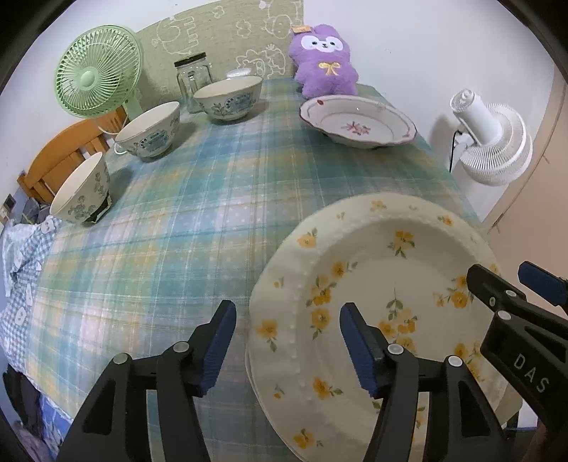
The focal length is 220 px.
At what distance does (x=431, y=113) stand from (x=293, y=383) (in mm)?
795

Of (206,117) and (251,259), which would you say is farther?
(206,117)

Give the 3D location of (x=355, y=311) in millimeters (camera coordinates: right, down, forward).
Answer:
(33, 31, 99)

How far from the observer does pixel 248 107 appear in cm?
30.8

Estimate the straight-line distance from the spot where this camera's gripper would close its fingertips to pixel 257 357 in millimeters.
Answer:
37

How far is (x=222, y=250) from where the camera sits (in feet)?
0.64

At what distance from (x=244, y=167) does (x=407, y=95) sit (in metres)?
0.58

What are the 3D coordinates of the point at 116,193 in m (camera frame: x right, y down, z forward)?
(-0.283, -0.091, 0.273)

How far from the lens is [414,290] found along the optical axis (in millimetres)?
146

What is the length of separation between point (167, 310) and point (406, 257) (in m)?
0.21

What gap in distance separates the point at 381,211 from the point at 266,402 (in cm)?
14.9

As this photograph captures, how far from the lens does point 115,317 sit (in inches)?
6.45

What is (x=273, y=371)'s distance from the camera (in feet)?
0.33

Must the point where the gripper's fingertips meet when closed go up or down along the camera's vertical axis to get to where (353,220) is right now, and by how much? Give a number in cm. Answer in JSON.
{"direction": "up", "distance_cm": 5.5}

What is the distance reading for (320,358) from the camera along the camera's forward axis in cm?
12.2

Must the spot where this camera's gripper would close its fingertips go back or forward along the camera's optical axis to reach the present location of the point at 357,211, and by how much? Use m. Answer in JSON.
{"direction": "forward", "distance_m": 0.023}

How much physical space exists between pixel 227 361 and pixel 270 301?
68mm

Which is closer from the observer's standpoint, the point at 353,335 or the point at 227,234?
the point at 353,335

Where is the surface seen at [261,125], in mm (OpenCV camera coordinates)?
(-42, -202, 319)

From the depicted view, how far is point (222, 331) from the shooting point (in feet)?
0.30

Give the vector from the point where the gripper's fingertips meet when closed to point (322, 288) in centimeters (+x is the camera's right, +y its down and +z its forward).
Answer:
(2.4, -0.8, 1.0)

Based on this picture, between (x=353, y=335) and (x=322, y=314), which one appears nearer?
(x=353, y=335)

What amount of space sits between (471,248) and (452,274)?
0.091ft

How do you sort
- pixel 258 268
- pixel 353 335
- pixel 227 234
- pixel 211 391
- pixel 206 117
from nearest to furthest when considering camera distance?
pixel 353 335
pixel 211 391
pixel 258 268
pixel 227 234
pixel 206 117

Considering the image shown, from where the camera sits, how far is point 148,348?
14.9 cm

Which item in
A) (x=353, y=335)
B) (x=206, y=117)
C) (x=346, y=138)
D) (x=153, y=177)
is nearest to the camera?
(x=353, y=335)

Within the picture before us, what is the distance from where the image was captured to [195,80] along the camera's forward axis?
0.32 m
